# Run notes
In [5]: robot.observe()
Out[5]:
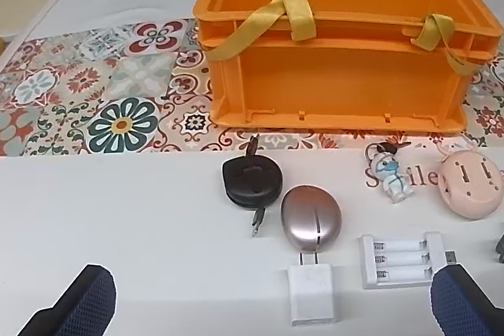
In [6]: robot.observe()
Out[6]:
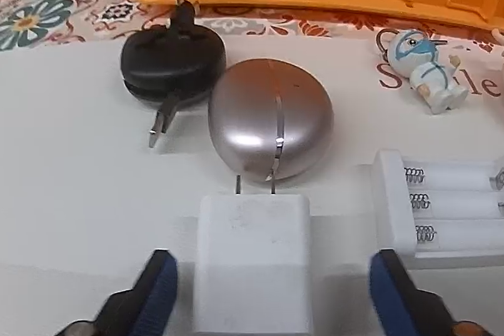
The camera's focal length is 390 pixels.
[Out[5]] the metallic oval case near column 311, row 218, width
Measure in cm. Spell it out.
five centimetres

